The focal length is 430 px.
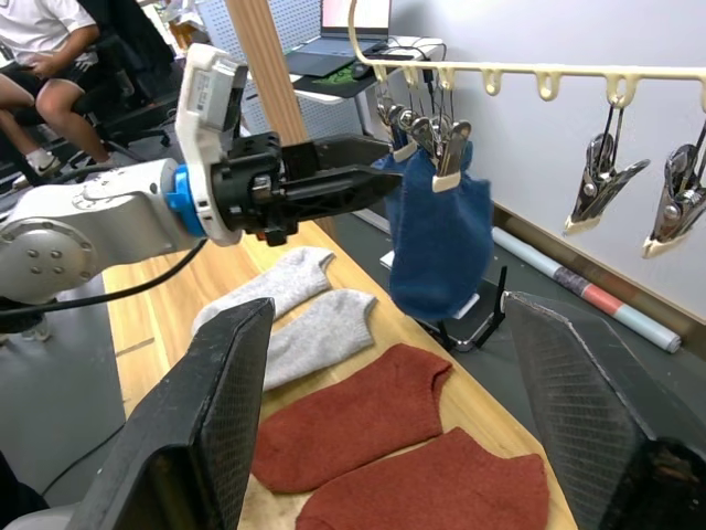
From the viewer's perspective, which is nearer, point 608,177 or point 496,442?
point 608,177

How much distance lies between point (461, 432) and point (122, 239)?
28.6cm

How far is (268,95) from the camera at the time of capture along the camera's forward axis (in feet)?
1.837

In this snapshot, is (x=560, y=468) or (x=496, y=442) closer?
(x=560, y=468)

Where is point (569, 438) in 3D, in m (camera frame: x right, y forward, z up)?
(0.038, 0.075, -0.031)

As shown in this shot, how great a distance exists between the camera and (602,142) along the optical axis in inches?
7.72

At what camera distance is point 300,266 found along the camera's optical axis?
541mm

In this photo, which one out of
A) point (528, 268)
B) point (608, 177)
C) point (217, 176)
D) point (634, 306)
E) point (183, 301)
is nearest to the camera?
point (608, 177)

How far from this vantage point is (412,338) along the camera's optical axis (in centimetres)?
42.8

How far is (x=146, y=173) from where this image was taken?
27.0cm

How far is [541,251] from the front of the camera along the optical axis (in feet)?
4.318

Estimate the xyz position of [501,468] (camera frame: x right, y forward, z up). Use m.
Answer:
(0.108, 0.310, -0.151)

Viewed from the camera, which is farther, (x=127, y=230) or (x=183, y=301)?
(x=183, y=301)

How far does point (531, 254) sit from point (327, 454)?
1.083 meters

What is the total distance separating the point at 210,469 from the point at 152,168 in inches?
9.98

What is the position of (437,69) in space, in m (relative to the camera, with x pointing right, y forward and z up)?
(0.052, 0.265, 0.119)

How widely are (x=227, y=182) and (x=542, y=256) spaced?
1.174 metres

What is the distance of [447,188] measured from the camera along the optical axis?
30.0 centimetres

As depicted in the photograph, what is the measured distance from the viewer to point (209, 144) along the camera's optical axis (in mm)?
257

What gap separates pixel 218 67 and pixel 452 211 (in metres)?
0.199

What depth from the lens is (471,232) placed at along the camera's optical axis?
1.192ft

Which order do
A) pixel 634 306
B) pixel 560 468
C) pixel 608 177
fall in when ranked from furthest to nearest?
pixel 634 306
pixel 608 177
pixel 560 468

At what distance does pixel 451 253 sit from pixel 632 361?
0.307 meters
